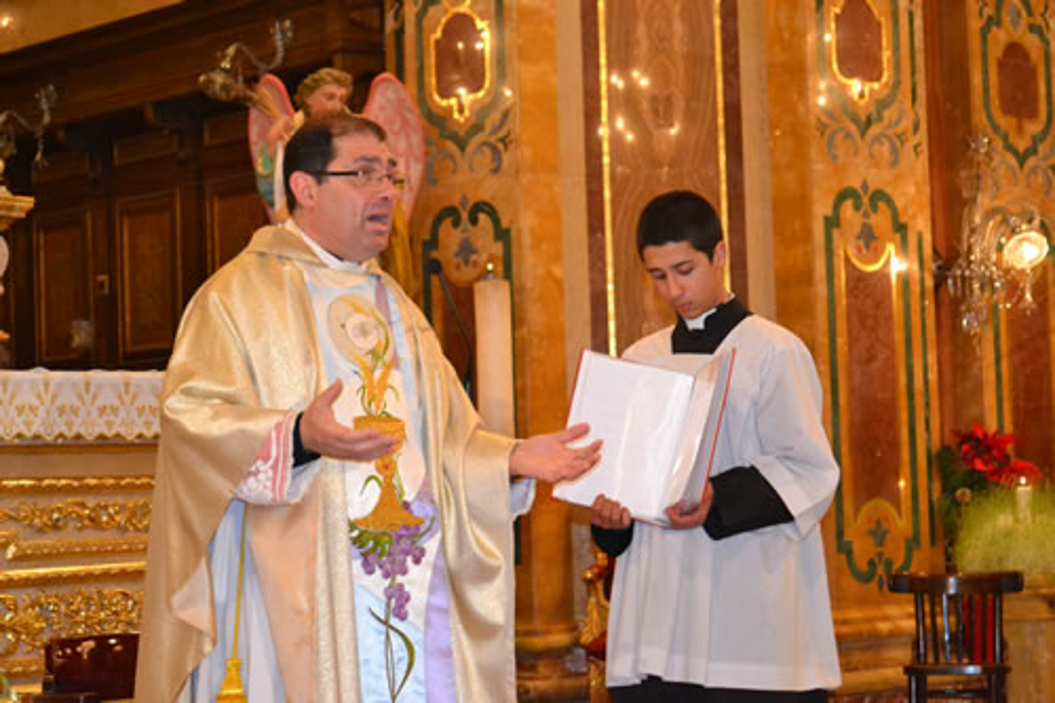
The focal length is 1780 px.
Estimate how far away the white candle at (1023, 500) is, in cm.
735.9
